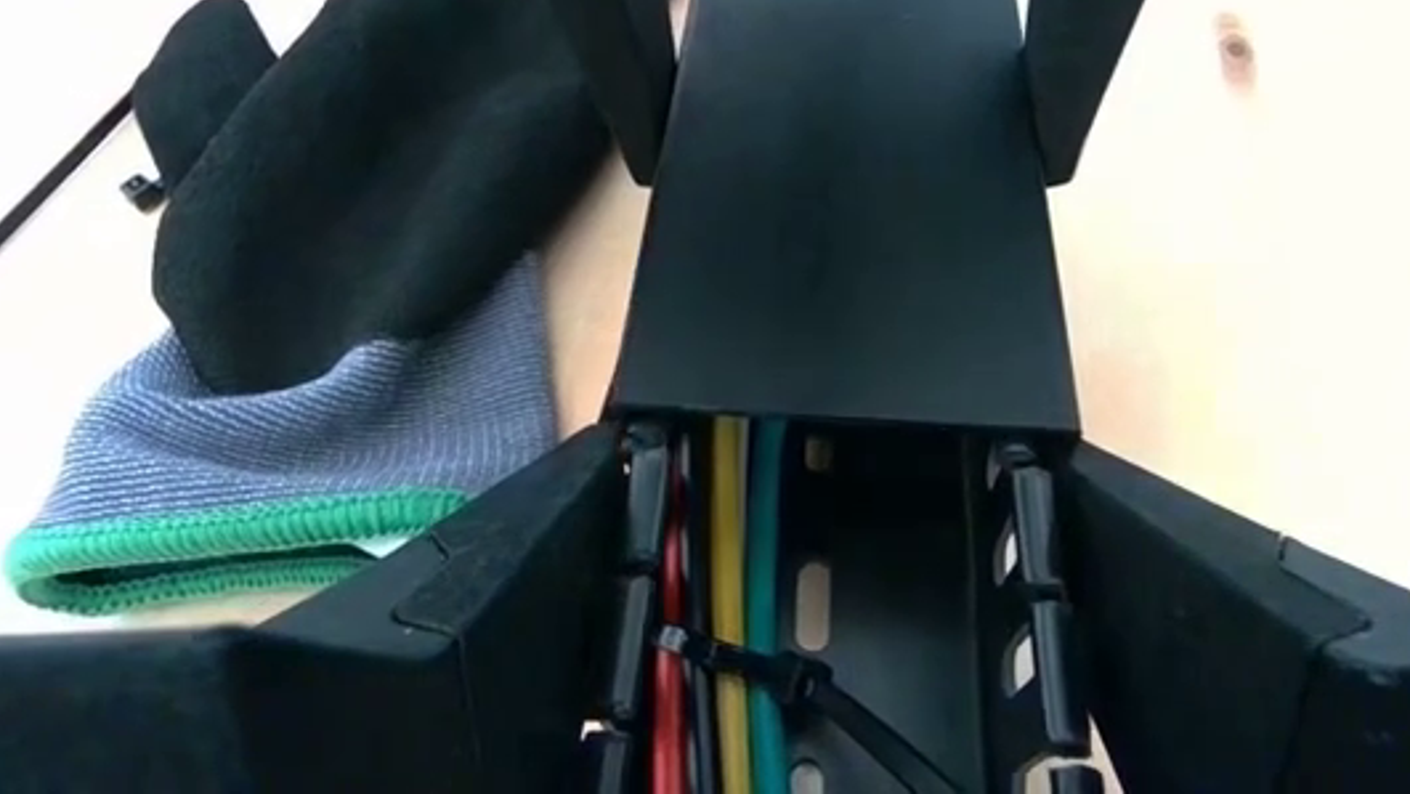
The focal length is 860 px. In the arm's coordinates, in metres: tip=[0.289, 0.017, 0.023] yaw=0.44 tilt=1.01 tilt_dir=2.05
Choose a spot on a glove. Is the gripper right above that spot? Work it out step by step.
Glove: at (327, 290)
Going straight down, the gripper lands at: (836, 475)
Gap right in the image ≈ -0.088 m
Gap up in the image ≈ 0.047 m
Image right, in the arm's axes = (cos(yaw), sin(yaw)) = (cos(0.44), sin(0.44)) = (0.905, 0.426)
Image up, in the arm's axes = (-sin(yaw), cos(yaw)) = (-0.426, 0.905)
Move = gap right × image right + gap up × image up = -0.088 × (0.905, 0.426) + 0.047 × (-0.426, 0.905) = (-0.100, 0.005) m
Target = tip + move = (0.289, 0.017) + (-0.100, 0.005) = (0.189, 0.022) m
Distance to move = √((-0.100)² + 0.005²) = 0.100 m
Lined up (within 0.02 m)? 0.100 ≥ 0.02, so no
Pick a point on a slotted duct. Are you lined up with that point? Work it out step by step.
Slotted duct: at (848, 187)
Going straight down, the gripper lands at: (836, 475)
Gap right in the image ≈ 0.002 m
Gap up in the image ≈ 0.029 m
Image right, in the arm's axes = (cos(yaw), sin(yaw)) = (cos(0.44), sin(0.44)) = (0.905, 0.426)
Image up, in the arm's axes = (-sin(yaw), cos(yaw)) = (-0.426, 0.905)
Move = gap right × image right + gap up × image up = 0.002 × (0.905, 0.426) + 0.029 × (-0.426, 0.905) = (-0.011, 0.027) m
Target = tip + move = (0.289, 0.017) + (-0.011, 0.027) = (0.278, 0.044) m
Distance to move = √((-0.011)² + 0.027²) = 0.029 m
Lined up (within 0.02 m)? 0.029 ≥ 0.02, so no
